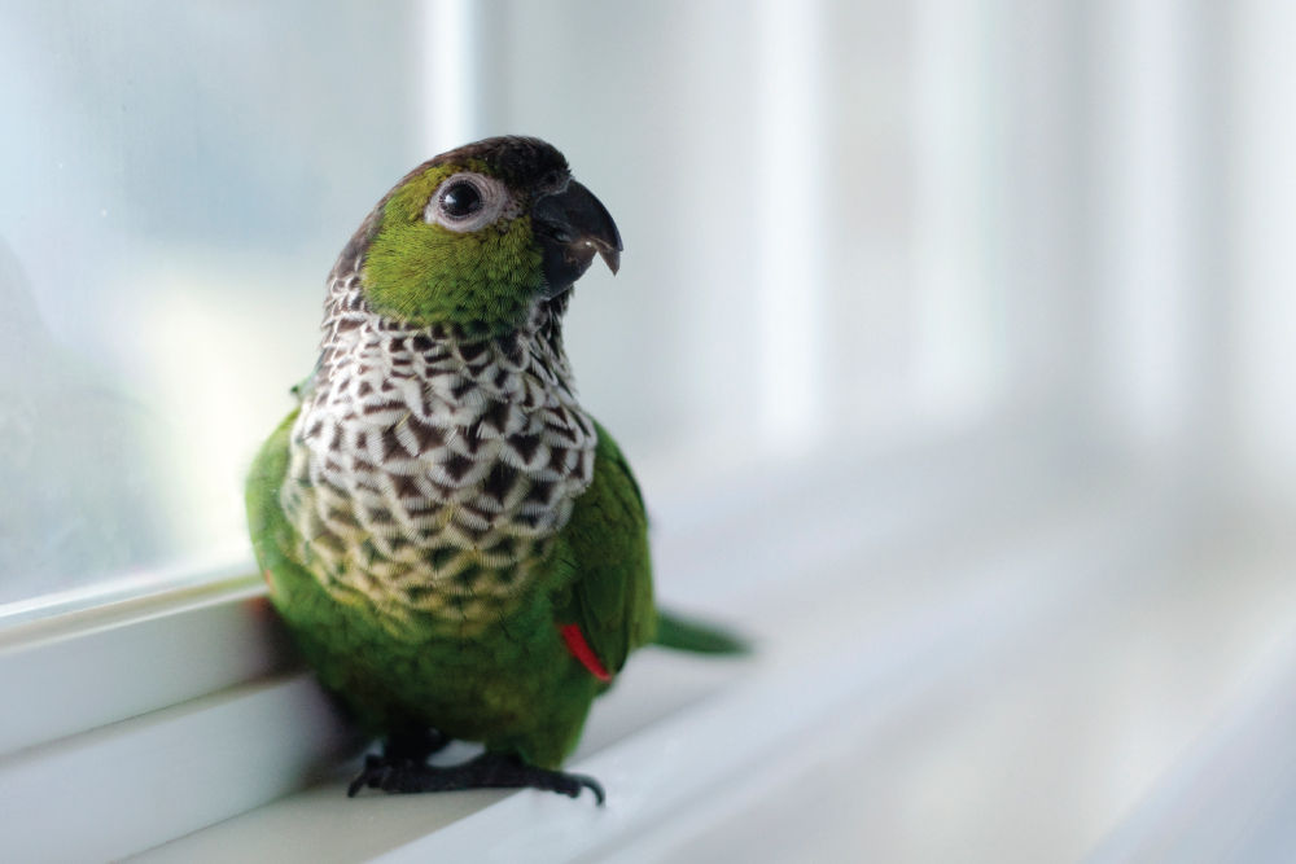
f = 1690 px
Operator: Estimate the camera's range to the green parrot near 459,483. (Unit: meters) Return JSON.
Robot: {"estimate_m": 0.367}
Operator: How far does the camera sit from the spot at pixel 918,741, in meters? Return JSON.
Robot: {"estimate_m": 0.538}
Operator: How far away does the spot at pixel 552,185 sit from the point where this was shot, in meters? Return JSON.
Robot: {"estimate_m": 0.367}
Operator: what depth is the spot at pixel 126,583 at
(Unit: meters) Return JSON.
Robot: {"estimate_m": 0.403}
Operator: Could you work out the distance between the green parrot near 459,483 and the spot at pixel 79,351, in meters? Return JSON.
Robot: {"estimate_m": 0.095}
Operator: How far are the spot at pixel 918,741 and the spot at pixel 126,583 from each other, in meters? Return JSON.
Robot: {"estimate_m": 0.257}
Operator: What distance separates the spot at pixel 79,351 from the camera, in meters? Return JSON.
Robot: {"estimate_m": 0.386}
